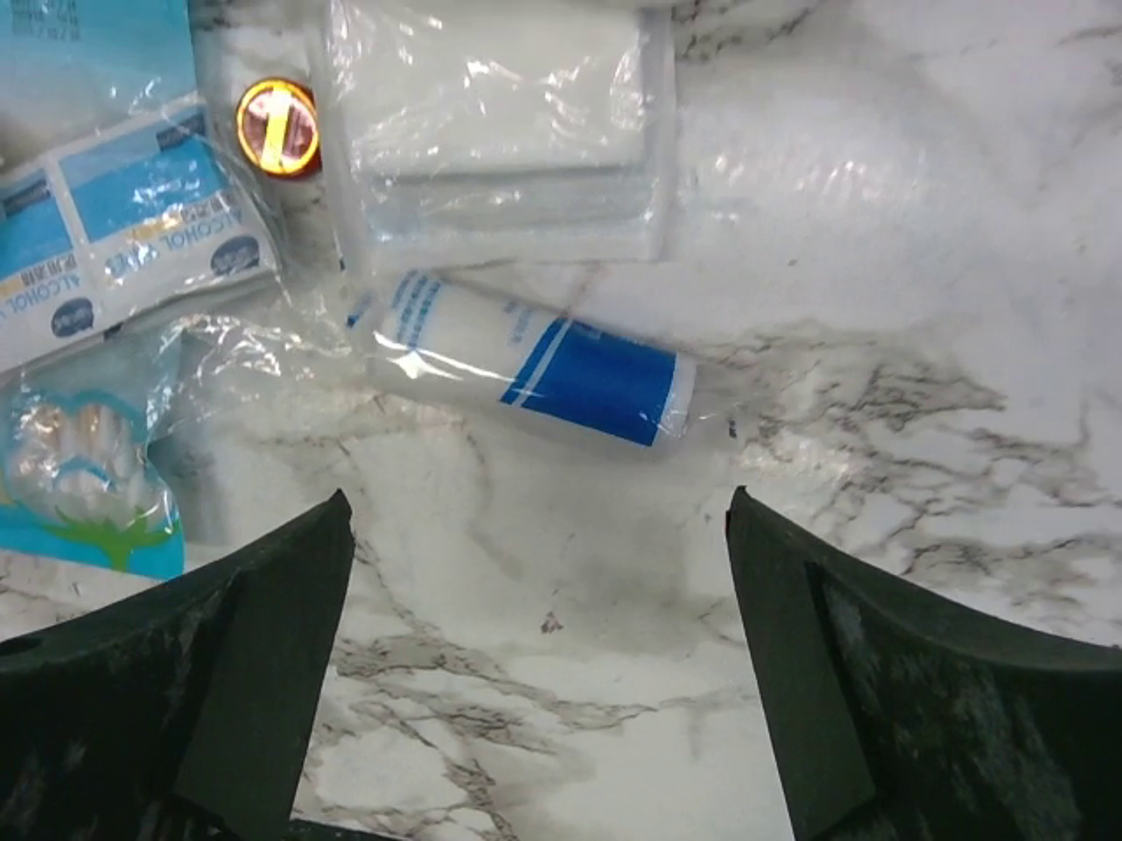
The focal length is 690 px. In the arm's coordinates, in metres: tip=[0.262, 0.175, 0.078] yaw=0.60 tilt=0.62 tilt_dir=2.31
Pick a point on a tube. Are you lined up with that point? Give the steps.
Tube: pixel (528, 360)
Going straight down, the gripper lands at: (565, 435)
Gap right in the image: about -0.008 m
Gap up in the image: about 0.026 m
Image right, in the arm's axes = (cos(yaw), sin(yaw)) = (cos(0.60), sin(0.60)) = (0.825, 0.565)
Image up, in the arm's axes = (-sin(yaw), cos(yaw)) = (-0.565, 0.825)
Move = gap right * image right + gap up * image up = -0.008 * (0.825, 0.565) + 0.026 * (-0.565, 0.825) = (-0.021, 0.017) m
New position = tip + move = (0.262, 0.175) + (-0.021, 0.017) = (0.241, 0.192) m
Length of the move = sqrt((-0.021)^2 + 0.017^2) = 0.027 m
Lined up (within 0.02 m)? 0.027 >= 0.02, so no
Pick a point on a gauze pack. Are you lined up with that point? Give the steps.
Gauze pack: pixel (500, 123)
Going straight down, the gripper lands at: (565, 435)
Gap right in the image: about -0.013 m
Gap up in the image: about 0.087 m
Image right, in the arm's axes = (cos(yaw), sin(yaw)) = (cos(0.60), sin(0.60)) = (0.825, 0.565)
Image up, in the arm's axes = (-sin(yaw), cos(yaw)) = (-0.565, 0.825)
Move = gap right * image right + gap up * image up = -0.013 * (0.825, 0.565) + 0.087 * (-0.565, 0.825) = (-0.060, 0.064) m
New position = tip + move = (0.262, 0.175) + (-0.060, 0.064) = (0.202, 0.239) m
Length of the move = sqrt((-0.060)^2 + 0.064^2) = 0.088 m
Lined up (within 0.02 m)? 0.088 >= 0.02, so no
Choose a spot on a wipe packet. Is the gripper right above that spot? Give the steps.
Wipe packet: pixel (123, 218)
Going straight down, the gripper lands at: (565, 435)
Gap right in the image: about -0.117 m
Gap up in the image: about 0.065 m
Image right, in the arm's axes = (cos(yaw), sin(yaw)) = (cos(0.60), sin(0.60)) = (0.825, 0.565)
Image up, in the arm's axes = (-sin(yaw), cos(yaw)) = (-0.565, 0.825)
Move = gap right * image right + gap up * image up = -0.117 * (0.825, 0.565) + 0.065 * (-0.565, 0.825) = (-0.133, -0.012) m
New position = tip + move = (0.262, 0.175) + (-0.133, -0.012) = (0.129, 0.163) m
Length of the move = sqrt((-0.133)^2 + (-0.012)^2) = 0.134 m
Lined up (within 0.02 m)? 0.134 >= 0.02, so no
